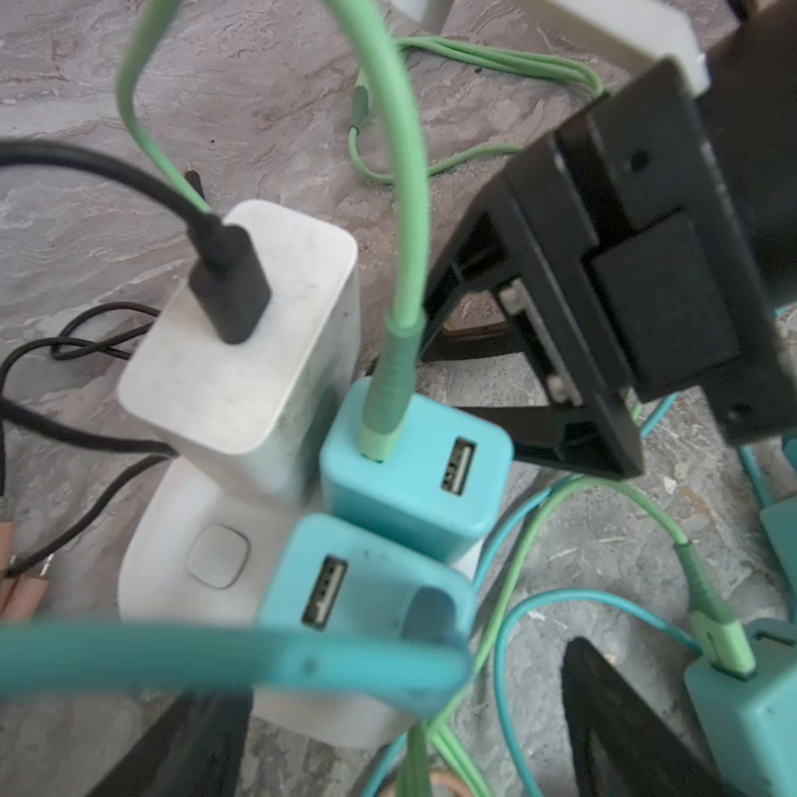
Question: Viewing this photo upside down, on which side of the white plastic socket block at (242, 405) does the teal charger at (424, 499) appear: right or left? Return JSON.
Answer: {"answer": "left"}

Question: If the arms must not cross, with one working from the image's left and the other from its right, which object goes to the left arm, the teal charger or the white plastic socket block at (242, 405)? Return JSON.
Answer: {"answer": "the white plastic socket block"}

